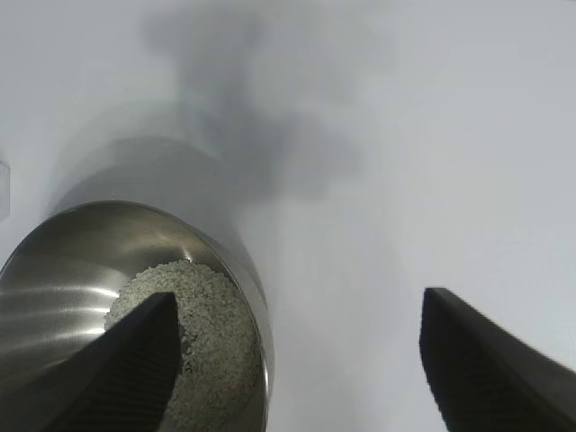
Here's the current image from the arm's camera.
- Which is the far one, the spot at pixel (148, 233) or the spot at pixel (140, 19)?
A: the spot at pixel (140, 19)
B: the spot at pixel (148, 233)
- A
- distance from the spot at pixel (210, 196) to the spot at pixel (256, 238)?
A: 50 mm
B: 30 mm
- A
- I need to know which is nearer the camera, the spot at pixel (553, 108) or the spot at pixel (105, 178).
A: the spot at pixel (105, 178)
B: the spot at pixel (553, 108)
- B
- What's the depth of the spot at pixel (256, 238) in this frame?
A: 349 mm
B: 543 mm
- A
